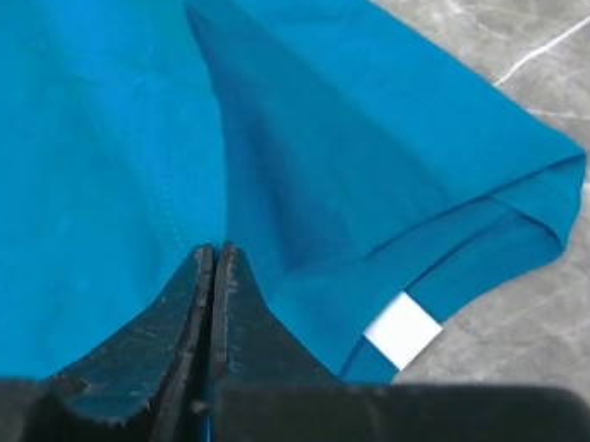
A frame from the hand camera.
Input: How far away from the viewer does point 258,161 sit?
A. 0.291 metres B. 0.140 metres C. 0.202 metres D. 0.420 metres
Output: A. 0.291 metres
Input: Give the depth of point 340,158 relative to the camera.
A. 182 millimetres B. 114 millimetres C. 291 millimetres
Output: C. 291 millimetres
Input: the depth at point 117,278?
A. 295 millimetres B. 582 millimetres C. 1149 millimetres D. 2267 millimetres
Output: A. 295 millimetres
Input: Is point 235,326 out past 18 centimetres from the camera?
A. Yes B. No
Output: B. No
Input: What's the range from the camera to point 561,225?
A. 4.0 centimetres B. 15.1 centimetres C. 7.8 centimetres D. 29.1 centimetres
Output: D. 29.1 centimetres
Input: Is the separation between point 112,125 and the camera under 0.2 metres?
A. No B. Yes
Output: A. No
